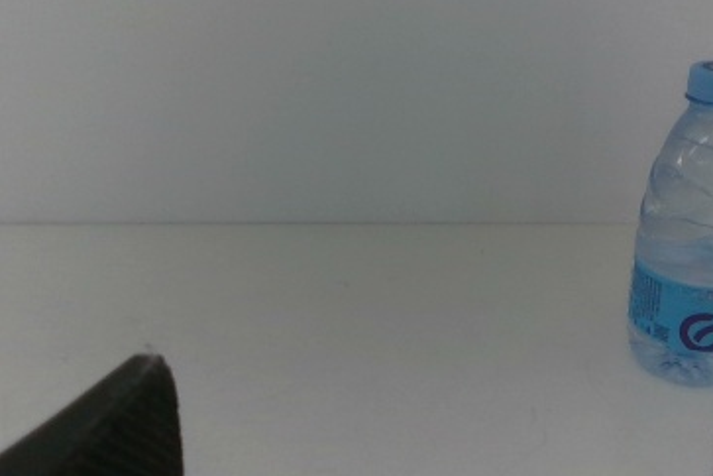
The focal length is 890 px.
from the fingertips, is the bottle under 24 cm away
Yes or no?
no
